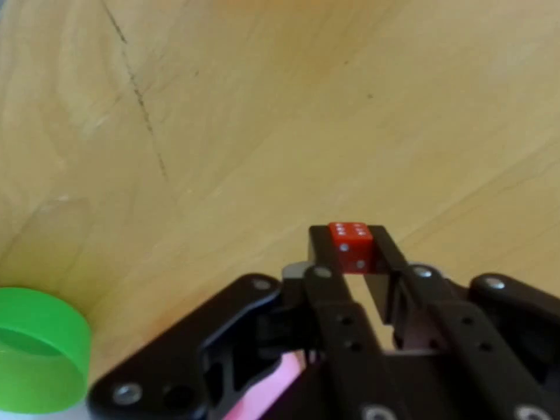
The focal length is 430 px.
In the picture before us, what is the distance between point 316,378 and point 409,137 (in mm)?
197

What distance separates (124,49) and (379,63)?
0.13 m

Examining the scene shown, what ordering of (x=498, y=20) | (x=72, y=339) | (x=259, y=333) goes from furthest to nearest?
(x=72, y=339) > (x=498, y=20) > (x=259, y=333)

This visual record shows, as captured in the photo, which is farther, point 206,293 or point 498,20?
point 206,293

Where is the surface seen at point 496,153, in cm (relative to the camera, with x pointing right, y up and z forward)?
(13.1, 3.4, 26.3)

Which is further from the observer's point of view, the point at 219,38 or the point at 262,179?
the point at 262,179

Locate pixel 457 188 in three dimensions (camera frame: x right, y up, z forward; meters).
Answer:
(0.114, 0.014, 0.278)

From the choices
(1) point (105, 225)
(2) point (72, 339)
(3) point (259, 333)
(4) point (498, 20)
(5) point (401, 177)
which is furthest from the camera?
(2) point (72, 339)

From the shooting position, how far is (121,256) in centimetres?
31.4

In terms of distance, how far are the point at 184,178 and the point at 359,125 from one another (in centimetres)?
11.3

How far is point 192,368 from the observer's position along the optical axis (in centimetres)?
8.8

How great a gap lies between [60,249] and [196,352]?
26.0 centimetres

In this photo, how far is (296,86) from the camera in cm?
23.5

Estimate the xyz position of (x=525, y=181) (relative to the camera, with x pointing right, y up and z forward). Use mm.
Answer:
(155, 18, 276)

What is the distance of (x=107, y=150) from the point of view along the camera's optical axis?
0.851 ft

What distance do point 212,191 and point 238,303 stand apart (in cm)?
17.5

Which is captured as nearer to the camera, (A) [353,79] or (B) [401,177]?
(A) [353,79]

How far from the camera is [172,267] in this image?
0.32 m

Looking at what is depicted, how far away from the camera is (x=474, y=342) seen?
0.09m

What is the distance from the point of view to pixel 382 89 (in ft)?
0.78

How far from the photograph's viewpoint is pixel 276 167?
26.8 centimetres

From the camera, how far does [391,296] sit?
0.13 m

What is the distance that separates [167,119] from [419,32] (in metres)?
0.14
